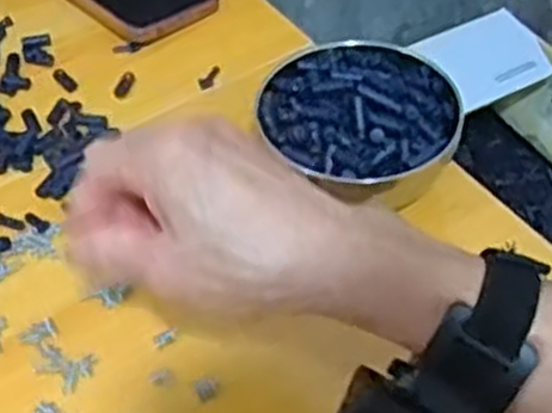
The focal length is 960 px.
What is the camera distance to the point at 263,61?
62.0cm

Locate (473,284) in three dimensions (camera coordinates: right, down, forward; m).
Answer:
(0.072, 0.028, 0.347)

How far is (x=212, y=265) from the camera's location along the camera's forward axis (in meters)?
0.359

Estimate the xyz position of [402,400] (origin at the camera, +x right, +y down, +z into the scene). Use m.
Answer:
(0.048, 0.073, 0.369)

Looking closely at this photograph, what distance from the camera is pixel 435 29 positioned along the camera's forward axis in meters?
1.196

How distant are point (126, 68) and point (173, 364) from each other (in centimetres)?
22.7

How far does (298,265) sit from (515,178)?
87.4cm

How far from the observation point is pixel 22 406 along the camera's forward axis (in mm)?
463

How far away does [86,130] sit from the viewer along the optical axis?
1.919ft

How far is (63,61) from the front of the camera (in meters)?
0.632

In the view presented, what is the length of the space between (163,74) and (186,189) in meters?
0.273

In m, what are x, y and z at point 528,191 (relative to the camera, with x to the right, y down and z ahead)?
(0.310, -0.018, 1.159)

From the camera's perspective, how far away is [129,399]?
462mm

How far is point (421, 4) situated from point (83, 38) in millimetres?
599

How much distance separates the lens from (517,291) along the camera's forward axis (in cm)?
34.8

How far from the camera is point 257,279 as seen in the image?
1.159ft
